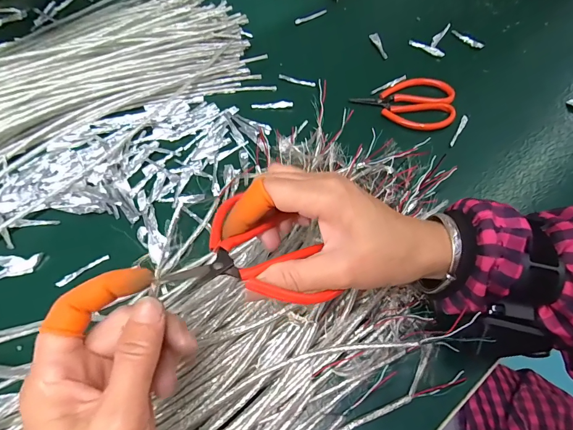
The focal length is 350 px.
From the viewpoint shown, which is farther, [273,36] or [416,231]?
[273,36]

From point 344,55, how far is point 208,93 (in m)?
0.17

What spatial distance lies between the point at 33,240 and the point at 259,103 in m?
0.26

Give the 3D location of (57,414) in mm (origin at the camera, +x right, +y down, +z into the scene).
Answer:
(-104, 92, 173)

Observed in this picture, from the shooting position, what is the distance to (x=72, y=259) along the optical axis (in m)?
0.35

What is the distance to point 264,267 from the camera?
203mm

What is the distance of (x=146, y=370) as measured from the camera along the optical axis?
0.602 feet

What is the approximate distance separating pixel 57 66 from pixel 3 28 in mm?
193

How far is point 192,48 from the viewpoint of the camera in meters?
0.42

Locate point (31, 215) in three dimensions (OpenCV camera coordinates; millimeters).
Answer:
(-244, 1, 368)

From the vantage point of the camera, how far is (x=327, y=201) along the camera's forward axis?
7.92 inches

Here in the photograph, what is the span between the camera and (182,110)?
0.41 meters

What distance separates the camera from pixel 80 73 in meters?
0.40

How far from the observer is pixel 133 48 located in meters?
0.41

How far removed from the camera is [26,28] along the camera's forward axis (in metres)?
0.50

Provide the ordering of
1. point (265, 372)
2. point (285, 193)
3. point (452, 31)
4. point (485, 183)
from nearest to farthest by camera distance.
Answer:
point (285, 193) → point (265, 372) → point (485, 183) → point (452, 31)

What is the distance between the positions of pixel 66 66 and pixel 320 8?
0.31m

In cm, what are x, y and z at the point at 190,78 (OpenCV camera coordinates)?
(-10.6, -15.4, 41.1)

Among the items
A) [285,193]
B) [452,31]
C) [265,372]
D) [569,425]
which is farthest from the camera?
[452,31]

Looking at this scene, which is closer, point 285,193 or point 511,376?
point 285,193

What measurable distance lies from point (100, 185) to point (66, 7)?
31.1cm

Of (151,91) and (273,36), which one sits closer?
(151,91)

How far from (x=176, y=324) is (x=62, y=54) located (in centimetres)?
35.1
